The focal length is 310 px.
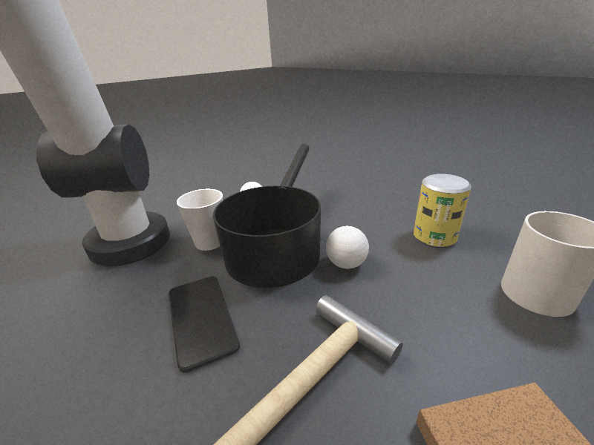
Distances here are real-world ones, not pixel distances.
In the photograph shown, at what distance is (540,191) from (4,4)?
958 millimetres

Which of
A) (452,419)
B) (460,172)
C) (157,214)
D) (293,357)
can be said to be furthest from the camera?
(460,172)

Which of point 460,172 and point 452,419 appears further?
point 460,172

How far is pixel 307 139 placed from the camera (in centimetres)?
116.6

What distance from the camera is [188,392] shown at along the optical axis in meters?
0.327

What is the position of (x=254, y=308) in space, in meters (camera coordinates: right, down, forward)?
(-0.060, 0.120, 0.428)

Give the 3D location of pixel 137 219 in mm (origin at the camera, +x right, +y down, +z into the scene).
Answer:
(-283, -5, 542)

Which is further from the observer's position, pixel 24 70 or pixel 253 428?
pixel 24 70

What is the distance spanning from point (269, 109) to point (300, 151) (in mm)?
1211

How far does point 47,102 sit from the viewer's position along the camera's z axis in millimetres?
399

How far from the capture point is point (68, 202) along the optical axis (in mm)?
765

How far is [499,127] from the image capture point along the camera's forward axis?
1.182 m

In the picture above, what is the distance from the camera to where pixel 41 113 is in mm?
411

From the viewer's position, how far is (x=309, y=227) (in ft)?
1.450

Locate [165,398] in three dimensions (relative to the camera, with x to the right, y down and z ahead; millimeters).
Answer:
(-139, 187, 323)

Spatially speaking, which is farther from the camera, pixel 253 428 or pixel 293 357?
pixel 293 357

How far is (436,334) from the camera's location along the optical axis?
0.376 m

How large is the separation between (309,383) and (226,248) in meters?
0.222

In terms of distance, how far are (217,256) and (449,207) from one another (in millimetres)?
396

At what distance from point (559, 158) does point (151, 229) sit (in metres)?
1.077

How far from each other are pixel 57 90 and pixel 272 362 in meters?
0.437

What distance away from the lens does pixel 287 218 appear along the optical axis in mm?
582

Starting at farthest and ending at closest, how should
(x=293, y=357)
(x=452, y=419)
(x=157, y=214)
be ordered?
1. (x=157, y=214)
2. (x=293, y=357)
3. (x=452, y=419)
